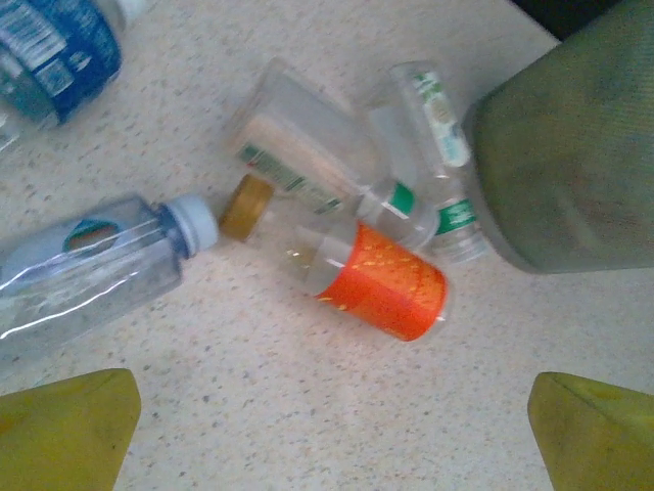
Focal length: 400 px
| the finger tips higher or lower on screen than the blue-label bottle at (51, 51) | lower |
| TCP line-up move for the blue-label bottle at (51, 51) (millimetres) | 124 left, 70 up |
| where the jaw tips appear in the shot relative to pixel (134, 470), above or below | above |
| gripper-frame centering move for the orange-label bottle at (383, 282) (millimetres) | 31 right, 59 down |
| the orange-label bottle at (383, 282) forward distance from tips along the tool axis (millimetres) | 140 |
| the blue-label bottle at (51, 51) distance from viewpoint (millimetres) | 173 |
